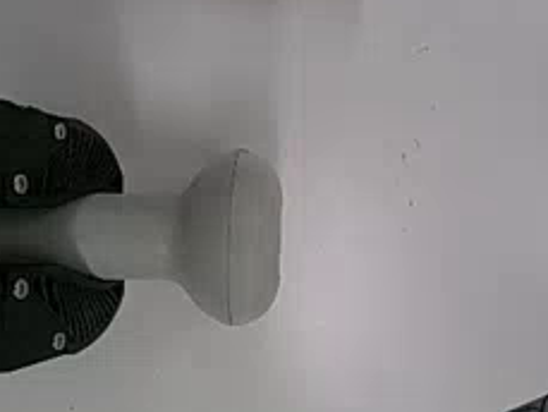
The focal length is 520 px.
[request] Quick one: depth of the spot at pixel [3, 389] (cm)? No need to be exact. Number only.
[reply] 22
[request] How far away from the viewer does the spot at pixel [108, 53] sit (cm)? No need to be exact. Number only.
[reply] 21
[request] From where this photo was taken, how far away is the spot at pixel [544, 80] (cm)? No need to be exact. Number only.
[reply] 35
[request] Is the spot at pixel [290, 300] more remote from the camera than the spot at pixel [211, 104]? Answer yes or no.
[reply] Yes
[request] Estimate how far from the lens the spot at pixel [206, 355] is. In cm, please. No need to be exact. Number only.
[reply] 26
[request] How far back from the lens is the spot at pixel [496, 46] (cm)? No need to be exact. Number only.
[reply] 32
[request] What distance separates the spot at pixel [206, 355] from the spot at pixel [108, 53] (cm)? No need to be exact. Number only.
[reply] 15
